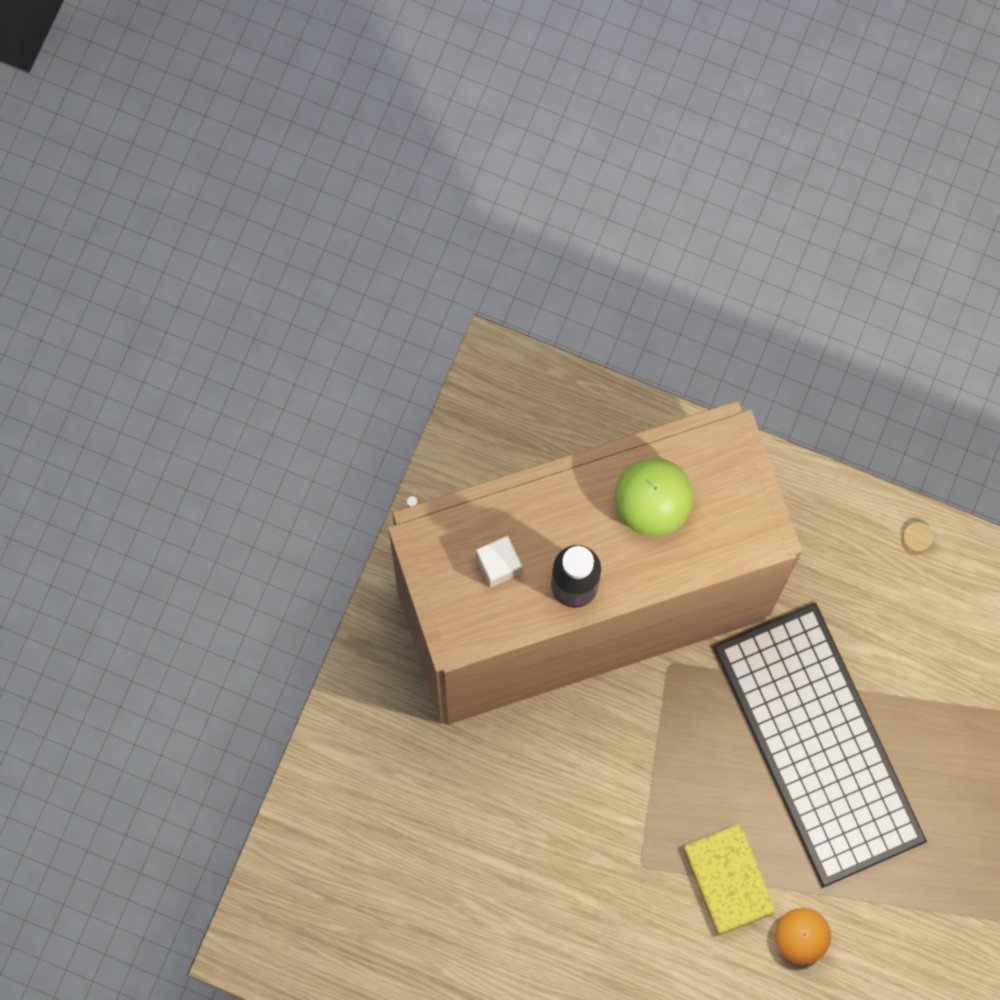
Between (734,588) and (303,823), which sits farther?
(303,823)

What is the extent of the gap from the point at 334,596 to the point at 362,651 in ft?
2.54

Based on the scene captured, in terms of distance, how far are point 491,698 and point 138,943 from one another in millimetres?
986

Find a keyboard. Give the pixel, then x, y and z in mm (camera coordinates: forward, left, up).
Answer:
(819,745), at (3560, -364, -280)

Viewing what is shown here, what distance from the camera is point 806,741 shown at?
356.1 centimetres

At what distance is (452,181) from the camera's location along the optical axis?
177.23 inches

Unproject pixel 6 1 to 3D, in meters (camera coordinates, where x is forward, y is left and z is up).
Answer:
(4.282, 0.676, 0.683)

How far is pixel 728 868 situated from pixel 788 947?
113 millimetres

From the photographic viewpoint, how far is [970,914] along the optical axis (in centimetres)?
353.7

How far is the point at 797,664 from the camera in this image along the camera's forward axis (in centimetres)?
358.0

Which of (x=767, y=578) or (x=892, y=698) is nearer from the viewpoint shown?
(x=767, y=578)

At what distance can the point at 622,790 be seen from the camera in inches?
140.42

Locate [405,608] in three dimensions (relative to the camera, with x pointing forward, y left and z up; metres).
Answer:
(3.513, 0.106, -0.122)

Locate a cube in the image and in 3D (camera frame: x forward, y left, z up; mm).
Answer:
[499, 561], at (3207, 1, -63)

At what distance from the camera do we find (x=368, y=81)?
453.4cm

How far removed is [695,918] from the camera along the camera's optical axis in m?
3.54

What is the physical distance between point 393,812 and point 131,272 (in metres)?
1.21

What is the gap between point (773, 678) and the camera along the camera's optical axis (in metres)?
3.58
